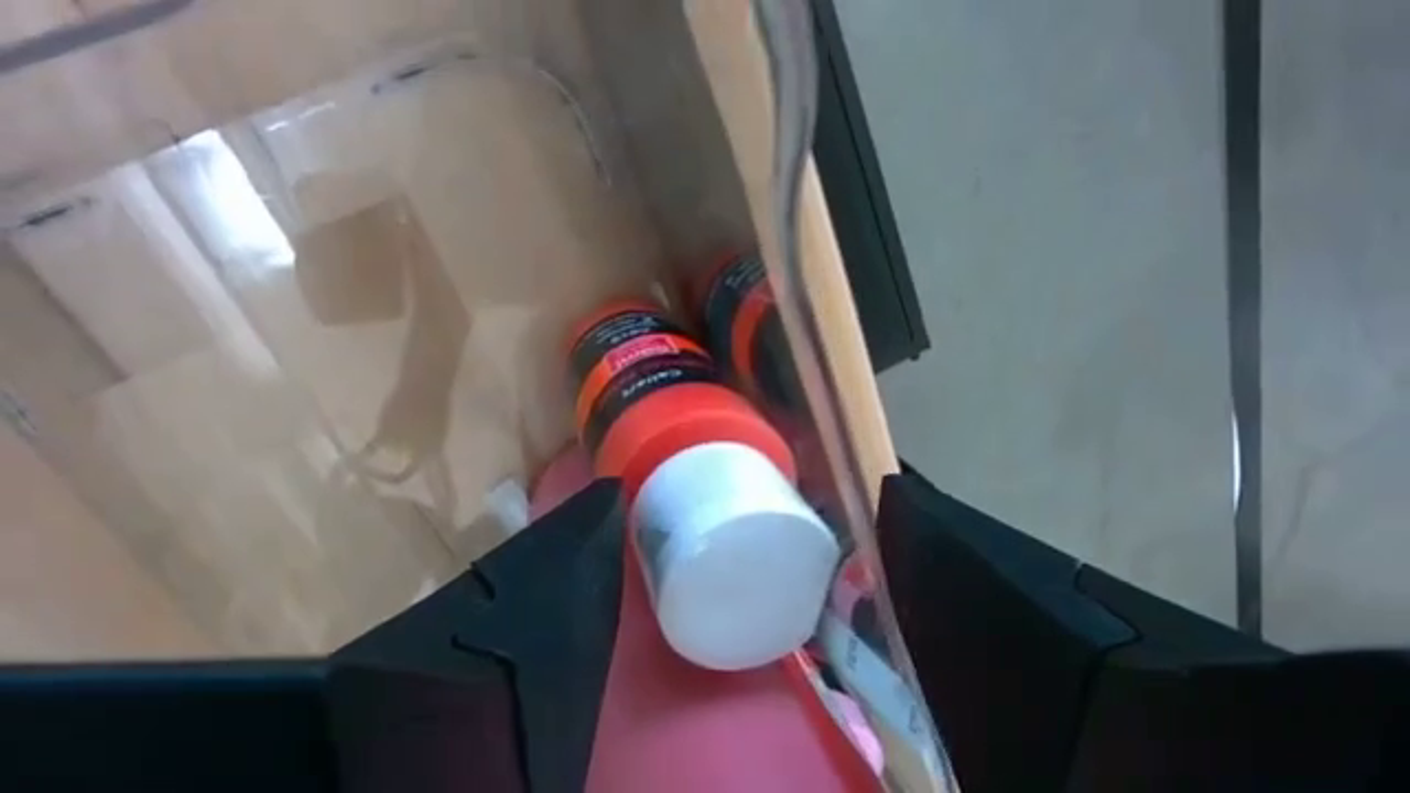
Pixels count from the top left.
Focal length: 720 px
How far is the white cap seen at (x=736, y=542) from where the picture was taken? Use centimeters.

It's about 9.5 cm away.

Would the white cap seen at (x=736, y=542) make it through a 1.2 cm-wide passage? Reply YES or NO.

NO.

